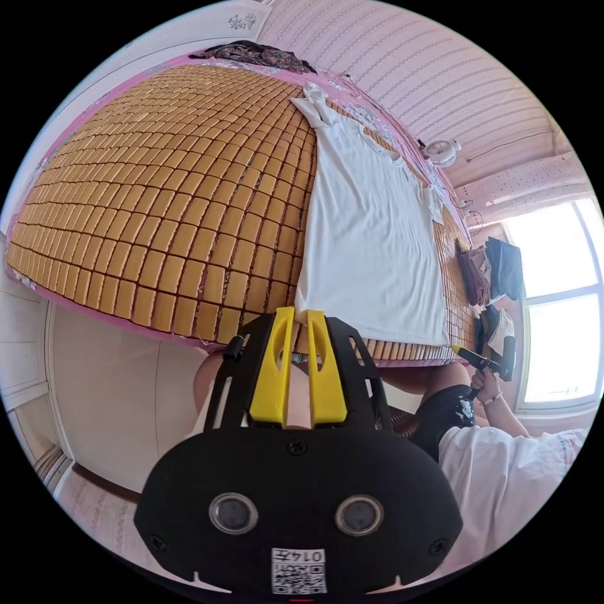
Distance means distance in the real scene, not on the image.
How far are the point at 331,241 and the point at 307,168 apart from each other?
0.16 meters

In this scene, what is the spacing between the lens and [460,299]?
61.0cm

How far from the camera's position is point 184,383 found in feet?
2.02

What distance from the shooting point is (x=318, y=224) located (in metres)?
0.26

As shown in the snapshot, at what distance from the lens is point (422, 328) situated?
1.263ft

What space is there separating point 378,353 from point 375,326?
5.4 cm

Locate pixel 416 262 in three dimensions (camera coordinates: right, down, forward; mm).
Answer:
(307, -126, 413)

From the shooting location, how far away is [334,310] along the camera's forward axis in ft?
0.85

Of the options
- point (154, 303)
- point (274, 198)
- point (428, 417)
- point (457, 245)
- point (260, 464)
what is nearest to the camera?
point (260, 464)

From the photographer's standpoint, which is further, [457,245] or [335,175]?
[457,245]

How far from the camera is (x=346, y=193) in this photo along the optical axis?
302 mm

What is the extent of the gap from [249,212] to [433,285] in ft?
1.72

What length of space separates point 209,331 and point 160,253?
4.31 inches

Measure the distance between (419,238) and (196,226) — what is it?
57.0 cm

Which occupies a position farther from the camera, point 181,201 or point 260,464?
point 181,201

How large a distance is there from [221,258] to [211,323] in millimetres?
76

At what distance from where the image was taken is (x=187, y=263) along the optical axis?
175mm

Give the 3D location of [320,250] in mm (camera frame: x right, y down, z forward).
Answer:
(26, -88, 257)

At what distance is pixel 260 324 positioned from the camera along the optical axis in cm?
10.2

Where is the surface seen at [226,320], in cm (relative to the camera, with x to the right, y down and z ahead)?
(-8.9, 1.4, 19.2)

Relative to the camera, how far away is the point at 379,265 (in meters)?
0.33

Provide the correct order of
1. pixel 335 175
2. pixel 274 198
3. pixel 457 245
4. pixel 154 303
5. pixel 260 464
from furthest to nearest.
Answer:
pixel 457 245 > pixel 335 175 > pixel 274 198 > pixel 154 303 > pixel 260 464

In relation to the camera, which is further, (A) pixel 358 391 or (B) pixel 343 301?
(B) pixel 343 301
